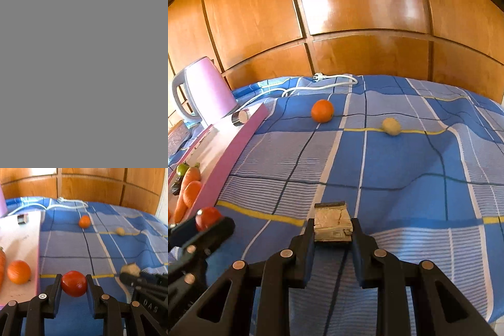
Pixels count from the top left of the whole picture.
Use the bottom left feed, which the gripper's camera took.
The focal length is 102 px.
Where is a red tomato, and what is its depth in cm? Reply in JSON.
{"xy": [74, 283], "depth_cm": 9.8}
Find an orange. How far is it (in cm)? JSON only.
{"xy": [18, 271], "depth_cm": 12.9}
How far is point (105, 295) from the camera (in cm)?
7.7
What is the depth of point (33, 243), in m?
0.223
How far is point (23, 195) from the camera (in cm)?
45.8
